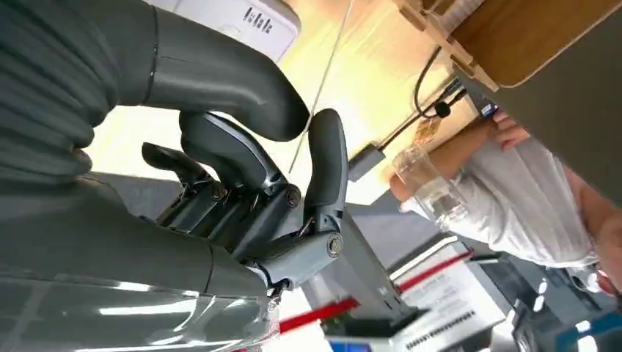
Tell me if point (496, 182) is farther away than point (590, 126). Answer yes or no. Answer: Yes.
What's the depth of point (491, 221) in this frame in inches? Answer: About 23 in.
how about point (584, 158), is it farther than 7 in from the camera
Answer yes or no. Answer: Yes.
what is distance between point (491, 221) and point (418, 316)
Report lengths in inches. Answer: About 37 in.
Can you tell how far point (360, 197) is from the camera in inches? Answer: About 25 in.
